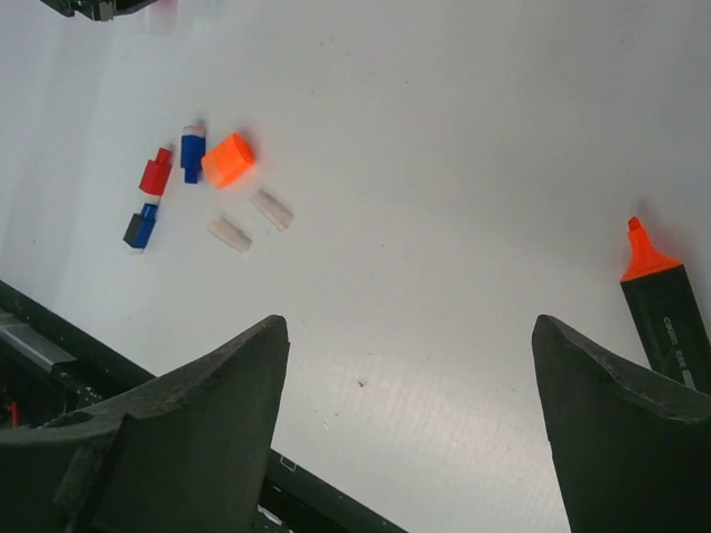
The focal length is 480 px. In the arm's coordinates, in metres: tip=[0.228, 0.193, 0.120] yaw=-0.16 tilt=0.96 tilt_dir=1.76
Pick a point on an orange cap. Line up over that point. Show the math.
Orange cap: at (228, 159)
Where the gripper would land: (508, 298)
Error right in the picture ≈ -0.186 m
Error up in the picture ≈ 0.086 m
Picture right, in the arm's axes = (cos(yaw), sin(yaw)) = (cos(-0.16), sin(-0.16)) = (0.987, -0.159)
Picture up, in the arm's axes = (-sin(yaw), cos(yaw)) = (0.159, 0.987)
Move = error right * picture right + error up * picture up = -0.186 * (0.987, -0.159) + 0.086 * (0.159, 0.987) = (-0.170, 0.114) m
New position = tip + move = (0.228, 0.193) + (-0.170, 0.114) = (0.058, 0.307) m
Distance to move = sqrt((-0.170)^2 + 0.114^2) = 0.205 m
Lined up before the move (within 0.02 m)? 0.205 >= 0.02, so no
